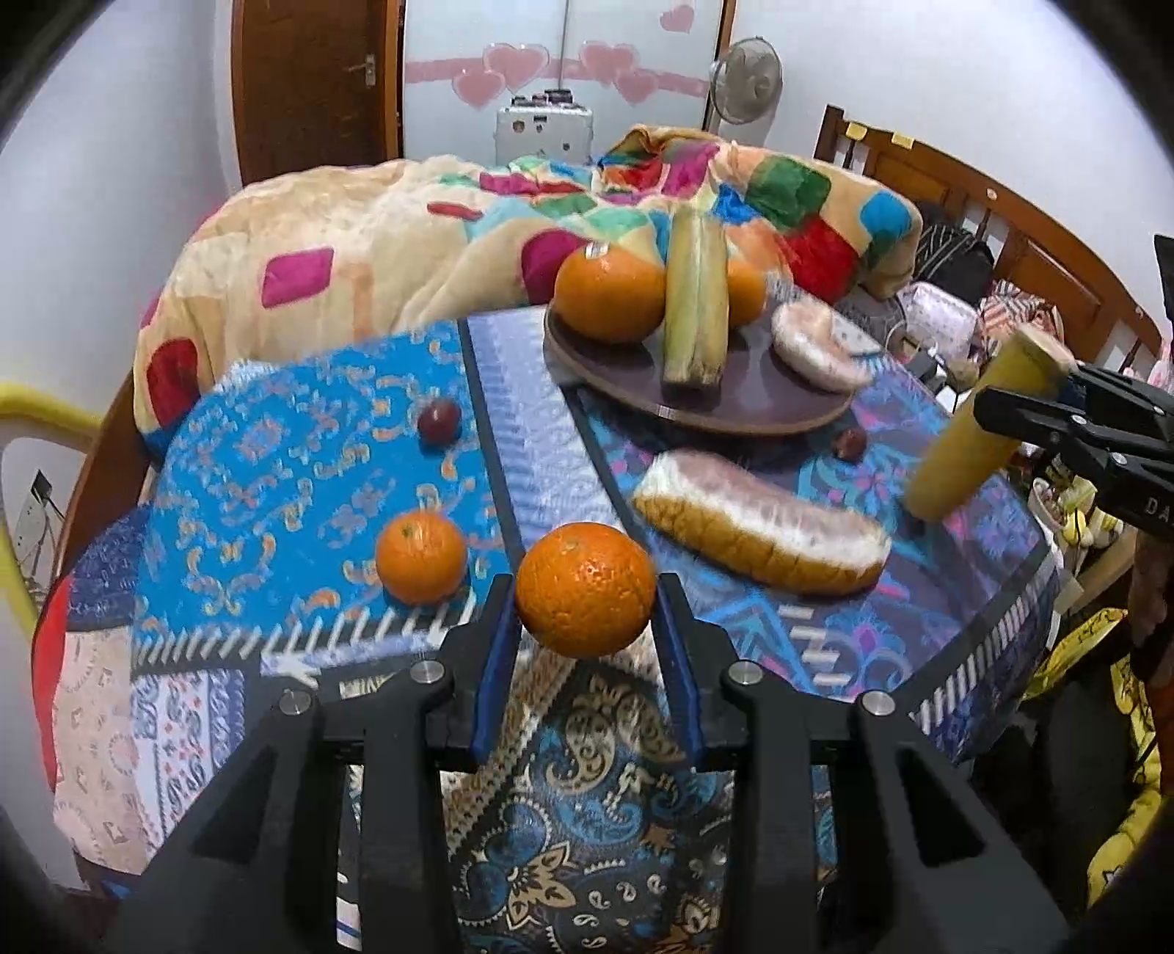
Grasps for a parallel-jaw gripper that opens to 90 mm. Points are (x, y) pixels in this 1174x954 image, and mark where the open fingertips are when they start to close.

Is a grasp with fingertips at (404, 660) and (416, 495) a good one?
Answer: Yes

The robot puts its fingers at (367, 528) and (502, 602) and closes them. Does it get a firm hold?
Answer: Yes

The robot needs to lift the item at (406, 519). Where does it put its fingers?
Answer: [[358, 597], [493, 539]]

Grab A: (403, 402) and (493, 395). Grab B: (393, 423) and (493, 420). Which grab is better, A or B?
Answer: B

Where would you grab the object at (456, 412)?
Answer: [[397, 438], [484, 418]]

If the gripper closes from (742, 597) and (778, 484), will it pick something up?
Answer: Yes

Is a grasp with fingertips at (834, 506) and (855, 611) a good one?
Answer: Yes

